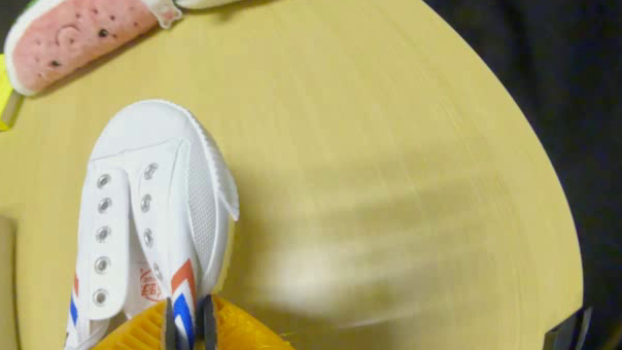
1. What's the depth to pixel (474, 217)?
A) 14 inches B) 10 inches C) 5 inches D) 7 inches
B
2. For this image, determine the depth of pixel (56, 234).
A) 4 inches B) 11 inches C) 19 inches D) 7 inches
B
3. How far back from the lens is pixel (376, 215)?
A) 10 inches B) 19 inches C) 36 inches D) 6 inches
A
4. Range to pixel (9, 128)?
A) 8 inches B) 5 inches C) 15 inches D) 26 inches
C
